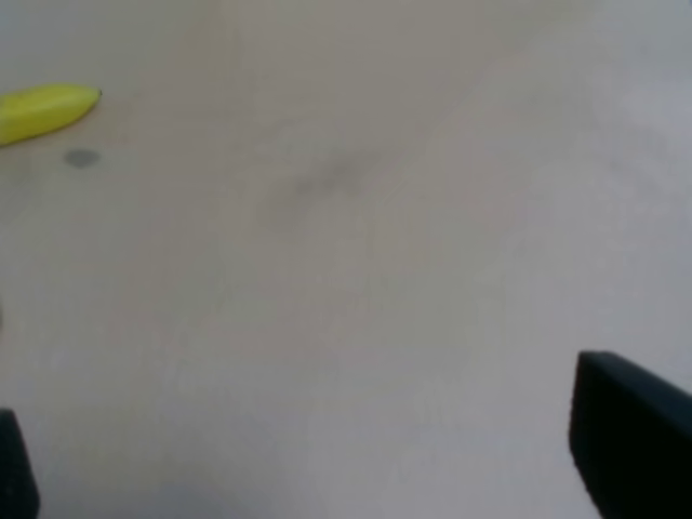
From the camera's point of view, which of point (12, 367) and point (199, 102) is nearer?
point (12, 367)

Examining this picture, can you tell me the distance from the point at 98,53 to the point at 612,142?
35.1 cm

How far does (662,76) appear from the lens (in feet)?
1.505

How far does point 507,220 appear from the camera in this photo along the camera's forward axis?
1.265ft

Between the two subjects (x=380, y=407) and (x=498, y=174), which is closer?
(x=380, y=407)

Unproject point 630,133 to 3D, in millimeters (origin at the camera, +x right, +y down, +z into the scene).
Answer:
(177, -89, 427)

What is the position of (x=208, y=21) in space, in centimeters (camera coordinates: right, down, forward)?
(-10.6, -18.5, 48.9)

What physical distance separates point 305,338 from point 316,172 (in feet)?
0.384

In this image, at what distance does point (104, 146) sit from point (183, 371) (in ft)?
0.560

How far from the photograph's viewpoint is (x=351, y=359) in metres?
0.332

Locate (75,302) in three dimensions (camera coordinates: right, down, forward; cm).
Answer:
(-14.5, 1.5, 35.0)

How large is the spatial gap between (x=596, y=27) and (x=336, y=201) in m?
0.251

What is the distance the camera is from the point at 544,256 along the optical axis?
1.216ft

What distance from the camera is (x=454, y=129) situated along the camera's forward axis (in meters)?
0.429

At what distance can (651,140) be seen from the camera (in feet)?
1.390

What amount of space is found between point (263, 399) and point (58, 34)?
12.93 inches

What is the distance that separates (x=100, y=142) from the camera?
0.418 m

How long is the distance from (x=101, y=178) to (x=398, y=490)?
0.829 feet

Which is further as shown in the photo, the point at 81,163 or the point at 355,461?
the point at 81,163

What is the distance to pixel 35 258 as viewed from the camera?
1.202 feet

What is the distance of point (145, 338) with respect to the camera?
1.109 ft
